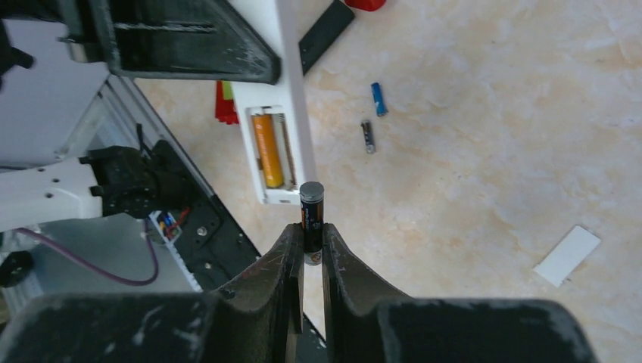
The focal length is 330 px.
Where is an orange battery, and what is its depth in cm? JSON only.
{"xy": [261, 120], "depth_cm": 18.1}
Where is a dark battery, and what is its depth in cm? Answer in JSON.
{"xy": [310, 190], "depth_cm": 12.8}
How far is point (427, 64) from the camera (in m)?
0.393
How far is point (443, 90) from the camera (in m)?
0.384
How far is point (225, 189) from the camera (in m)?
0.509
